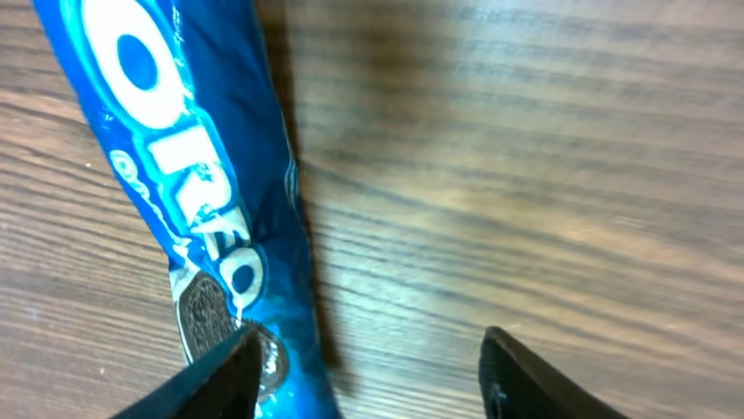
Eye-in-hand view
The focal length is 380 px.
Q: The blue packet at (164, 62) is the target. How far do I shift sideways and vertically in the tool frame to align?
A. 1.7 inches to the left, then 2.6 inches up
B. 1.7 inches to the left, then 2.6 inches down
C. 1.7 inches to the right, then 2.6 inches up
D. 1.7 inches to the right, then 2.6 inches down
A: A
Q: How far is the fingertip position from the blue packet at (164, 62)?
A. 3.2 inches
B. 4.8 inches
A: A
